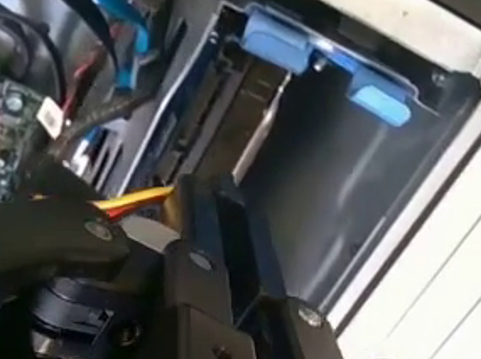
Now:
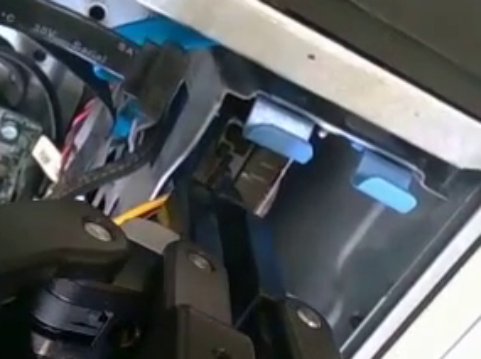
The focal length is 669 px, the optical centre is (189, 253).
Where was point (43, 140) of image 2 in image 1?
[47, 103]
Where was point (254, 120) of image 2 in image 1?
[250, 30]
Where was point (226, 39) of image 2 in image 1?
out of view
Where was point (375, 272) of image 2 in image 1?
[374, 200]
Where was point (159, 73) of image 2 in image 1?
out of view
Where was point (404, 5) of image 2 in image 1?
out of view
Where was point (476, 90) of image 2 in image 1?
out of view
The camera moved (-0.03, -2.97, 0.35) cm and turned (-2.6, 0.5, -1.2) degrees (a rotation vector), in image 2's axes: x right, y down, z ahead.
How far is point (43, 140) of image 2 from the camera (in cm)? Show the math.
Match in image 1: (47, 103)
Lens distortion: small
With the camera's turn undone = (47, 103) rotated by (2.6, -0.5, 1.2) degrees = (43, 67)
Parallax in y = 67 - 140 = -73 px
Pixels from centre = 67 - 253 = -186 px
Depth = (focal length * move down - pixels from centre * move ahead) / parallax = (669 * (-2.97) - (-186) * 0.35) / (-73) = (-1986.93 - (-65.1)) / (-73) = -1921.83 / (-73) = 26.3 cm
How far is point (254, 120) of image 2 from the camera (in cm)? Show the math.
Match in image 1: (250, 30)
Lens distortion: small
With the camera's turn undone = (250, 30) rotated by (2.6, -0.5, 1.2) degrees = (250, -3)
Parallax in y = -3 - 120 = -123 px
Pixels from centre = -3 - 253 = -256 px
Depth = (focal length * move down - pixels from centre * move ahead) / parallax = (669 * (-2.97) - (-256) * 0.35) / (-123) = (-1986.93 - (-89.6)) / (-123) = -1897.33 / (-123) = 15.4 cm
